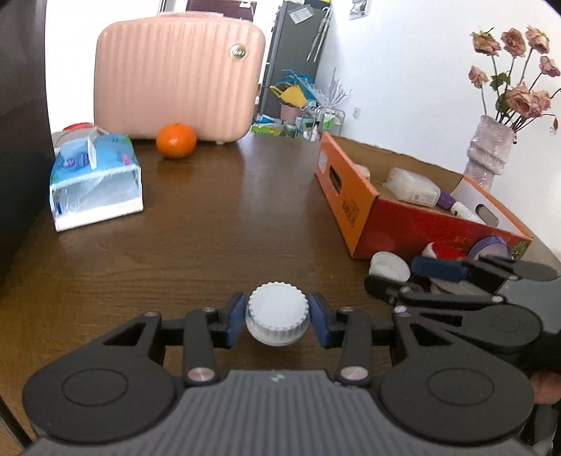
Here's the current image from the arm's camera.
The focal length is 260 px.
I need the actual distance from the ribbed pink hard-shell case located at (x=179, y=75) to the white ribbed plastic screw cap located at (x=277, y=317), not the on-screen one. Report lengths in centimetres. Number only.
40.3

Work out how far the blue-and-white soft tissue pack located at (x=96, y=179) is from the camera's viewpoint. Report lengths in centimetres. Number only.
20.1

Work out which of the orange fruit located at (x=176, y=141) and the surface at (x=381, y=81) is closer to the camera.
orange fruit located at (x=176, y=141)

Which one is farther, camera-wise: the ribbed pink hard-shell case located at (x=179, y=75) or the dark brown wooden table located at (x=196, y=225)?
ribbed pink hard-shell case

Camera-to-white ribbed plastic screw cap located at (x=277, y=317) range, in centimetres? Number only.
13.8

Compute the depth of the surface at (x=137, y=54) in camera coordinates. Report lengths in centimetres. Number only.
30.3

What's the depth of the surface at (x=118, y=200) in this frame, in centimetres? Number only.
22.7

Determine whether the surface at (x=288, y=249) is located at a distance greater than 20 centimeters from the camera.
Yes.

